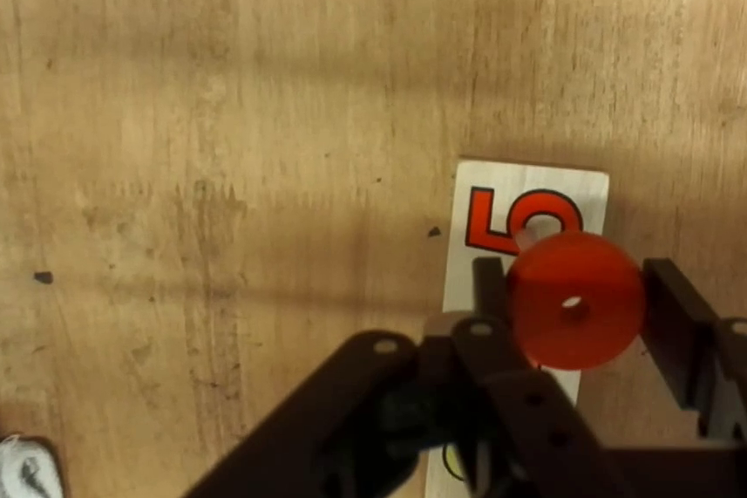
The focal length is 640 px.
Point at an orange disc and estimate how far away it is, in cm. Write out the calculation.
Position in the image: (574, 281)
Edge pixels: (569, 231), (584, 368)
Apparent size = √((584 − 569)² + (368 − 231)²) = 138 px
Physical size ≈ 3.5 cm
Distance = focal length × physical size / apparent size = 640 × 3.5 / 138 = 16.2 cm
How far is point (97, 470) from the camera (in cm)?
25.1
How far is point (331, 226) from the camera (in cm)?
23.3
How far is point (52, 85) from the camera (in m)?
0.218
